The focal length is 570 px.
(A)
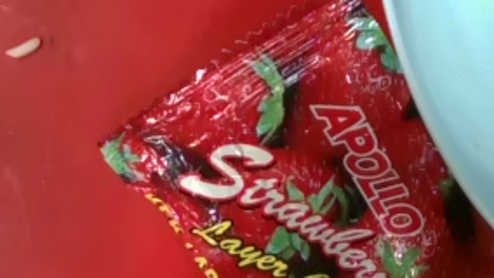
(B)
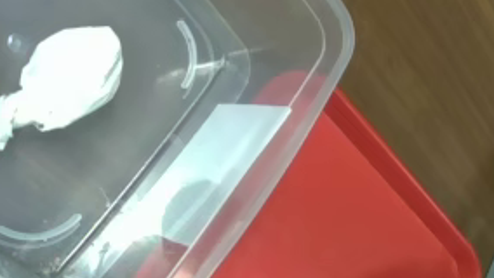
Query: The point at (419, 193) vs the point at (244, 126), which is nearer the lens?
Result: point at (244, 126)
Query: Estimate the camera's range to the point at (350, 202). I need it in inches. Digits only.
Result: 16.1
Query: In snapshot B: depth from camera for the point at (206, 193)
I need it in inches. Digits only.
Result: 10.2
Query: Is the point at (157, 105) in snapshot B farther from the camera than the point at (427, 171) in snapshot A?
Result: yes
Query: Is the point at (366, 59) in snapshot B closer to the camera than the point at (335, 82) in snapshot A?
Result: no
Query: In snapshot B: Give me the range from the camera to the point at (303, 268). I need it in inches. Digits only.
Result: 15.1
